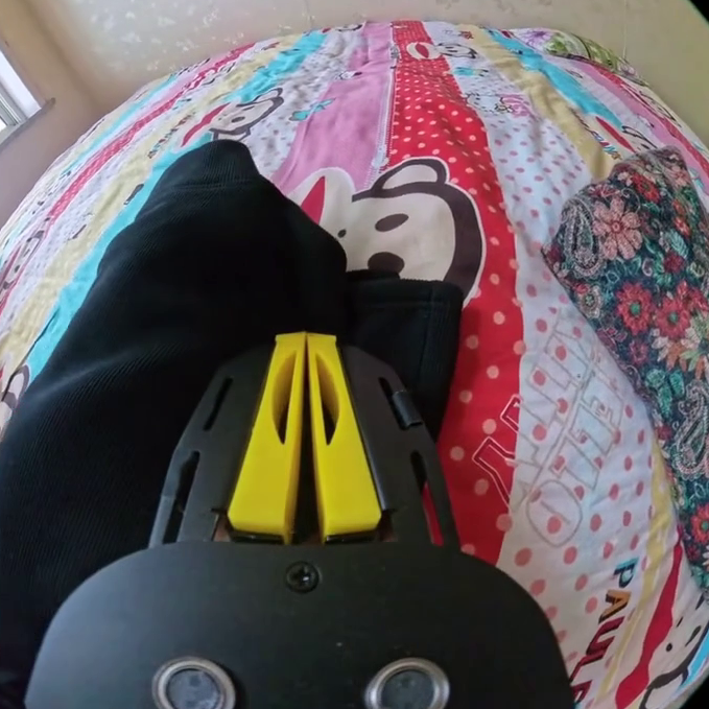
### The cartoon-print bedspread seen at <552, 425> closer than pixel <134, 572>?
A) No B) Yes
A

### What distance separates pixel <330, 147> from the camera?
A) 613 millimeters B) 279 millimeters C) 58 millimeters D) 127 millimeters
B

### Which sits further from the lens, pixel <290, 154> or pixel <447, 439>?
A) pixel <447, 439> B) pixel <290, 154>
B

